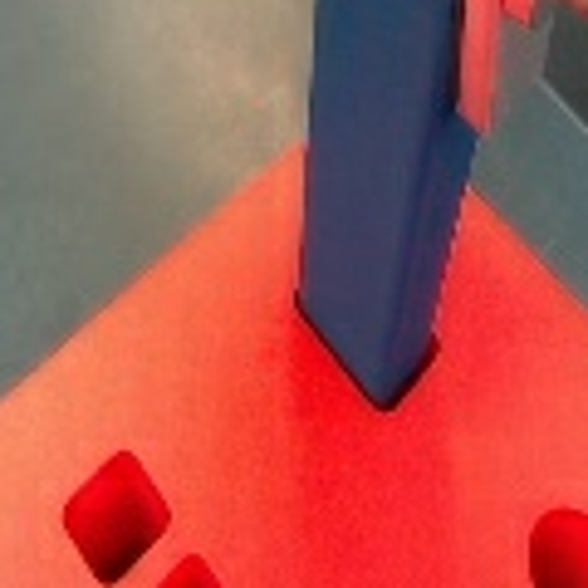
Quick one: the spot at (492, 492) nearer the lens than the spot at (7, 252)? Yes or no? yes
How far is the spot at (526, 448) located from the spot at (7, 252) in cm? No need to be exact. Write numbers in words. seventeen centimetres
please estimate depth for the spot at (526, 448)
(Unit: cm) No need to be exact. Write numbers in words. nineteen centimetres
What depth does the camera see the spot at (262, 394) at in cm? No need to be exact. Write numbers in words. nineteen centimetres
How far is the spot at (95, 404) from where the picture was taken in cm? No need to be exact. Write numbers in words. nineteen centimetres
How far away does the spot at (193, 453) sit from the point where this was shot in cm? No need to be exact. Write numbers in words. nineteen centimetres
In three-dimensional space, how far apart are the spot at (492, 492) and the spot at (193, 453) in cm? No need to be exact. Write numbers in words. seven centimetres
